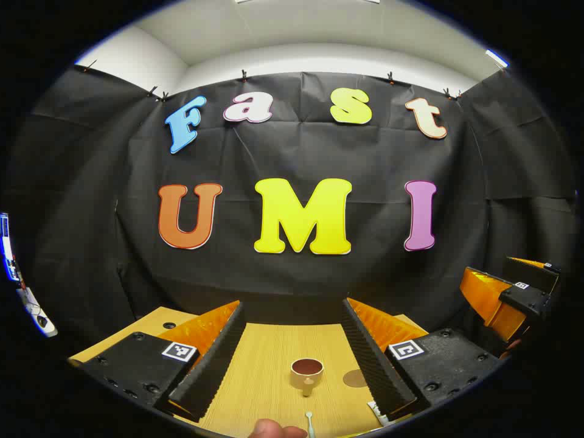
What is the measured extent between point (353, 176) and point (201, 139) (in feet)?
2.158

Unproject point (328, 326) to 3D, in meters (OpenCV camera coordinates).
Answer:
(0.141, 0.483, 0.651)

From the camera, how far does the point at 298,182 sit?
69.9cm

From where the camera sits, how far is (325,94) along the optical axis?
719mm

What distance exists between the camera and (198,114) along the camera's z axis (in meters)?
0.718

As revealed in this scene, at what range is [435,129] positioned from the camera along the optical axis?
2.183 ft

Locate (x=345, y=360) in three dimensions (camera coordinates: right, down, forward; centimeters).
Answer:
(15.7, 47.6, 41.7)

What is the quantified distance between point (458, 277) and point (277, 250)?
0.888 m

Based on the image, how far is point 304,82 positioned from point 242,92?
0.301 m

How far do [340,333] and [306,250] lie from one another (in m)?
0.389

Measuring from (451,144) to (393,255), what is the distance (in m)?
0.676

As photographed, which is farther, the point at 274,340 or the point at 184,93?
the point at 184,93

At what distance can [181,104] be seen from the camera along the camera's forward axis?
72.4 centimetres

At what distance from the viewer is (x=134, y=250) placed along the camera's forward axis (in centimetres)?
66.7

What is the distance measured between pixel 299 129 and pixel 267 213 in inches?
16.13

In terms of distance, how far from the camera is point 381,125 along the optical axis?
28.61 inches

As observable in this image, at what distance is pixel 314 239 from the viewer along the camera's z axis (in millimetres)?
680

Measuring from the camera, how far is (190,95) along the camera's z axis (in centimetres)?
72.7

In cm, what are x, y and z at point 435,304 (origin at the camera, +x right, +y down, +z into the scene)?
(67.6, 45.6, 65.2)
